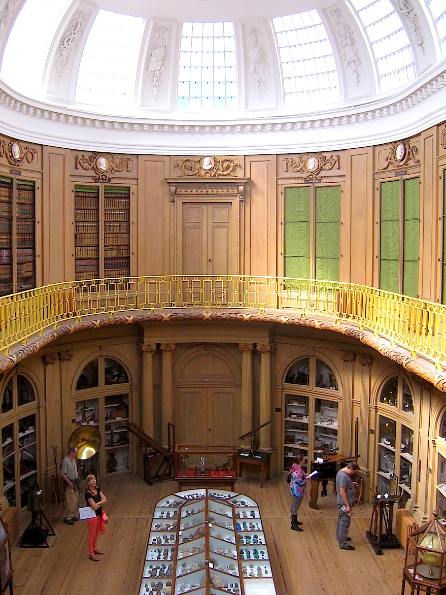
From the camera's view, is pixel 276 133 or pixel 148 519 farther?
pixel 276 133

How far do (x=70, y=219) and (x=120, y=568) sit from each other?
771cm

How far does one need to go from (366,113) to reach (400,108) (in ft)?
3.35

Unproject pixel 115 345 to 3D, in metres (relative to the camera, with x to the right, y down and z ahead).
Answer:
(-2.76, 1.24, 13.48)

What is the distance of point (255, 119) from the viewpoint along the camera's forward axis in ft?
43.9

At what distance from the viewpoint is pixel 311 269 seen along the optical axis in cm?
1356

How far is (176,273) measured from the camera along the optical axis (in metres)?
13.9

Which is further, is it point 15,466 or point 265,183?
point 265,183

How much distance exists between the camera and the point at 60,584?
9.05 metres

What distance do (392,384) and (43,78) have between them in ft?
35.2

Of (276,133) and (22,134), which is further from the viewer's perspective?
(276,133)

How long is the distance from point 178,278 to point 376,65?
23.2ft

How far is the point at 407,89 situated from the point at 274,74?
3.84 m

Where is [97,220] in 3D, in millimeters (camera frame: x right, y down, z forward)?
(-3231, -1978, 13234)

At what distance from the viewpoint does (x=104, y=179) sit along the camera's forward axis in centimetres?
1316

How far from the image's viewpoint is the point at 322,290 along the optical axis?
43.7 ft

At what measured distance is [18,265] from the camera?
1150cm

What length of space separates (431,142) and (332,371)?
581cm

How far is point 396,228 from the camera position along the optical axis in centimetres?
1184

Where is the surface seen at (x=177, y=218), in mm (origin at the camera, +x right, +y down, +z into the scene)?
(-1204, -2104, 13786)

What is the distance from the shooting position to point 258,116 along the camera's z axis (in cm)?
1362
